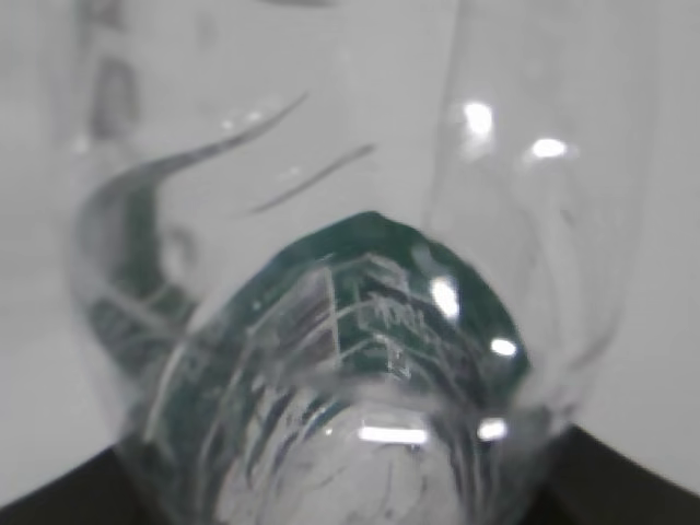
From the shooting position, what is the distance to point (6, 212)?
247 millimetres

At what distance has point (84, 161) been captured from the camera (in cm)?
26.6

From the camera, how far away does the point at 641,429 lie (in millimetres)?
352

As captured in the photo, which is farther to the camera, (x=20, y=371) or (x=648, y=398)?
(x=648, y=398)

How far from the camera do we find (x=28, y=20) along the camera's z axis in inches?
9.36

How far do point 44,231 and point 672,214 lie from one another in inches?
14.88

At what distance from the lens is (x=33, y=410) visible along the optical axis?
276 millimetres

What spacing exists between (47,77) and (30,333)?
0.123 m

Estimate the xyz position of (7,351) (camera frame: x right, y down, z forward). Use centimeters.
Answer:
(-16.6, 5.2, 26.0)

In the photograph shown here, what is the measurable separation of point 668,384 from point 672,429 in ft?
0.096

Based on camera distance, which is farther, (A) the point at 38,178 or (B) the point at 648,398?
(B) the point at 648,398

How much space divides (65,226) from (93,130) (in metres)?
0.049

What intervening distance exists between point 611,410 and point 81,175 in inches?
13.50

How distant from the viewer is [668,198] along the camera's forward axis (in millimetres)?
364

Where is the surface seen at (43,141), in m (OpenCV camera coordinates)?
(-0.144, -0.047, 0.252)

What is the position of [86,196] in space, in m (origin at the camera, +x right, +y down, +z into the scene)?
(-0.132, -0.023, 0.269)

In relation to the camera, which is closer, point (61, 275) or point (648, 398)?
point (61, 275)

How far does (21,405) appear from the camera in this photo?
0.888ft

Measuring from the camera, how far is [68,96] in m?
0.256

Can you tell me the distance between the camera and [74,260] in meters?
0.270

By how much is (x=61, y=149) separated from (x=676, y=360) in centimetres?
38.6
